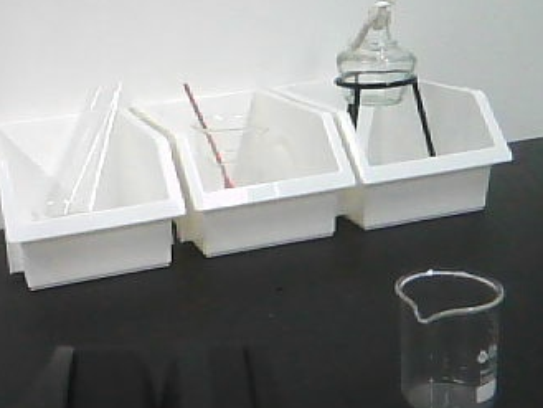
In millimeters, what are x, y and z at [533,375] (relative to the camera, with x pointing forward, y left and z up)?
(531, -158, -105)

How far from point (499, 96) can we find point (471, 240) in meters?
0.364

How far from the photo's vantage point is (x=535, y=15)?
1.050m

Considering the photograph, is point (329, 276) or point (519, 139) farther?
point (519, 139)

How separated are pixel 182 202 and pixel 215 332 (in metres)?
0.140

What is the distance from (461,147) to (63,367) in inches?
30.21

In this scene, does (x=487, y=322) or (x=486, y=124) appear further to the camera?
(x=486, y=124)

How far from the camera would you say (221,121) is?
3.018ft

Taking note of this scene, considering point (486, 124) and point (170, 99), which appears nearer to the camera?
point (486, 124)

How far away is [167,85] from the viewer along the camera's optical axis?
0.895m

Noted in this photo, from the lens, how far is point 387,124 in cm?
92.8

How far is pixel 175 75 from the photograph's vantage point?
2.937 feet

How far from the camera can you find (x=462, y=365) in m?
0.468

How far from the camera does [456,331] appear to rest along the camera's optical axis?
0.460 meters

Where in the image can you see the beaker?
(449, 346)

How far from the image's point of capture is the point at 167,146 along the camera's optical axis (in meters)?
0.713

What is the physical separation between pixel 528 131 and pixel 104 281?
63.4 cm

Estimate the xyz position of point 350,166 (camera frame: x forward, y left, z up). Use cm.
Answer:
(76.0, -7.1, 3.5)
